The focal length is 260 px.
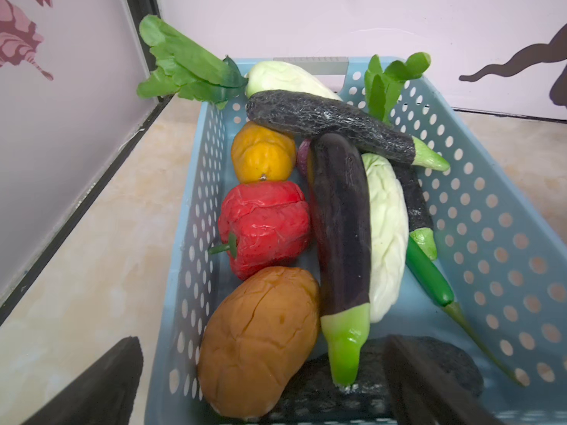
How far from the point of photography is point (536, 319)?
16.3 cm

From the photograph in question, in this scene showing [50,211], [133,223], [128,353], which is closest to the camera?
[128,353]

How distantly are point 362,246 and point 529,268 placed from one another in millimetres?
95

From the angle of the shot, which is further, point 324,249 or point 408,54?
point 408,54

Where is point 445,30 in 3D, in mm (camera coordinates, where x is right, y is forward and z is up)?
(211, 356, 225)

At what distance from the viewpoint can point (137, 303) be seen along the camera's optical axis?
0.196m

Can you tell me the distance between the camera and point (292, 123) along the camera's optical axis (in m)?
0.218

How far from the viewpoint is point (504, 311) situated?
0.595 ft

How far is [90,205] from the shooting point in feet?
0.827

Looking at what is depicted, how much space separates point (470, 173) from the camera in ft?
0.673

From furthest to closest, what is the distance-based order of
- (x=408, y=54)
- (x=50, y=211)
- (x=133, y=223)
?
(x=408, y=54), (x=50, y=211), (x=133, y=223)

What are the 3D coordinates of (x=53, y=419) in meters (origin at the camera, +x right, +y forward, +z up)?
(-0.054, 0.056, -0.045)

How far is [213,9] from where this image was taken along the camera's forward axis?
14.04 inches

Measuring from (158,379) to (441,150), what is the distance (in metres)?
0.251

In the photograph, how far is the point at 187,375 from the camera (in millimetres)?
125

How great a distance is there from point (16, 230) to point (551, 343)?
426 mm

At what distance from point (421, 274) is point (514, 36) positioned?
0.347m

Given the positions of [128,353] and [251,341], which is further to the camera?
[251,341]

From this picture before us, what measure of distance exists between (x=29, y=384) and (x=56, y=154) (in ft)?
0.718

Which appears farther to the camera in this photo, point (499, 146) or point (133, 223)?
point (499, 146)

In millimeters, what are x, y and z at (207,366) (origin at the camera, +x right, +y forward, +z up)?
(-40, 132, -74)

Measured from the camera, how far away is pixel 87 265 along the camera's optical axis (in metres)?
0.210

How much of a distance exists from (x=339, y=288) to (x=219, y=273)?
10.6cm
